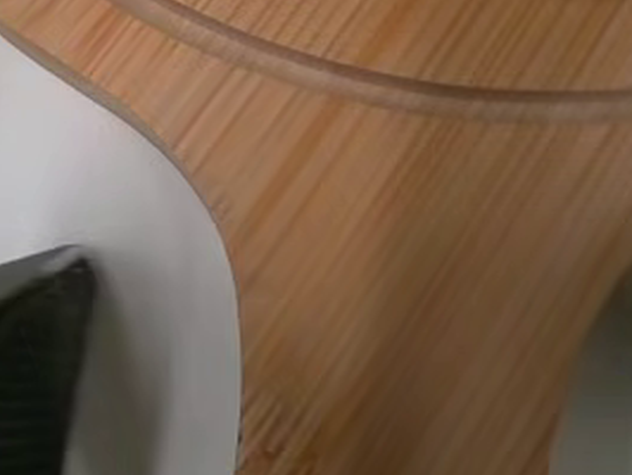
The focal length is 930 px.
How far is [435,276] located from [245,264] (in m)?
0.019

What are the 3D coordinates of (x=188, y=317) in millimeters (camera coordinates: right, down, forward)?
(-13, 8, 95)

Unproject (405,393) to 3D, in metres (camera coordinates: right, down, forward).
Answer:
(0.009, 0.015, 0.091)

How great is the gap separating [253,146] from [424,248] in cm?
2.1

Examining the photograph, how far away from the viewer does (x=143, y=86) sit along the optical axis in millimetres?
99

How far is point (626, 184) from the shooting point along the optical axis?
95 mm

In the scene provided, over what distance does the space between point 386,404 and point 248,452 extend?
0.014 metres

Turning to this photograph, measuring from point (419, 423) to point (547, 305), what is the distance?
0.057ft

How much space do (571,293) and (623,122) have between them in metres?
0.019

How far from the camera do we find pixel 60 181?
4.02 inches

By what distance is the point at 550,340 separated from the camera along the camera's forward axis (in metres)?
0.091

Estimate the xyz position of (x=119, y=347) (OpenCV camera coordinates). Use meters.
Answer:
(-0.020, 0.011, 0.096)

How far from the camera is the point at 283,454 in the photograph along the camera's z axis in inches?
3.51

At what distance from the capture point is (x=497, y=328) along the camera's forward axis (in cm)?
9.2

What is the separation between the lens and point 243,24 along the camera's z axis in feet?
0.324

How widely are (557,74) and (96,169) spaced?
0.165 ft

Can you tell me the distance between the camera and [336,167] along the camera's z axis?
96mm

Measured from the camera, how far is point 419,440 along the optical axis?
90 millimetres
